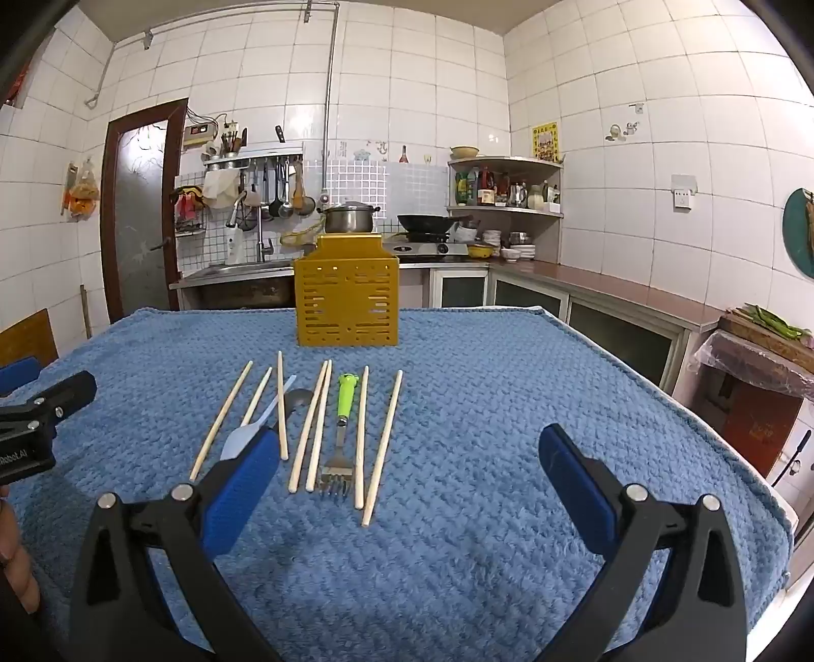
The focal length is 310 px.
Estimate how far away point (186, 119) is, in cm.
119.9
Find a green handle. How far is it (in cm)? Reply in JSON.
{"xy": [349, 382], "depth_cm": 33.9}
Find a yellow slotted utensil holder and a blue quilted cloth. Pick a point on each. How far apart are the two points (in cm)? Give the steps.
Yellow slotted utensil holder: pixel (346, 285), depth: about 43.5 cm
Blue quilted cloth: pixel (470, 561), depth: about 14.7 cm
Offset in the image plane: about 23.8 cm
Depth offset = 43.5 - 14.7 = 28.8 cm
Straight-line distance = sqrt(offset in the image plane^2 + depth offset^2) = sqrt(23.8^2 + 28.8^2) = 37.4 cm
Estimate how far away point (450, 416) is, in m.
0.301
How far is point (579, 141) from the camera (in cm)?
138.2
